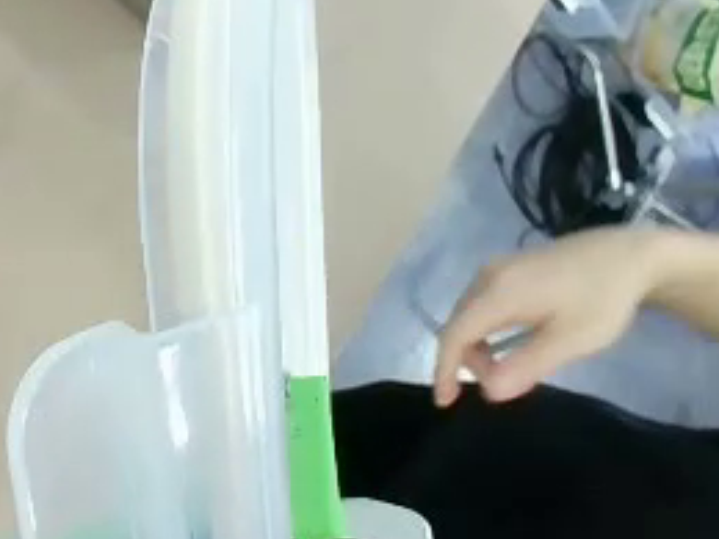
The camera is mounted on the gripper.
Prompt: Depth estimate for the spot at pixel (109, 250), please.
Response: 544 millimetres

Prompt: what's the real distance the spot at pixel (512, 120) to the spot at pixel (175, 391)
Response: 2074 millimetres

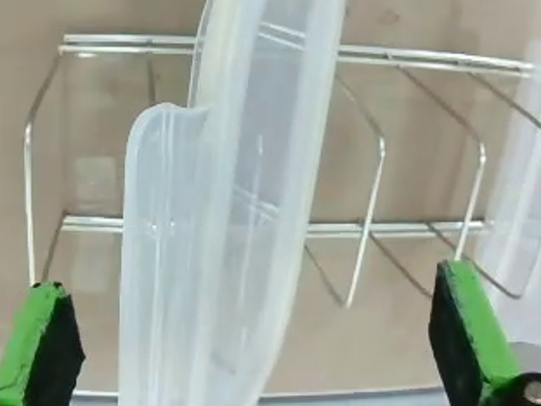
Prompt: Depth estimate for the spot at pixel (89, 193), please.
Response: 294 millimetres

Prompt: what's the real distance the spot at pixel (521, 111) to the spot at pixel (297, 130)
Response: 137 millimetres

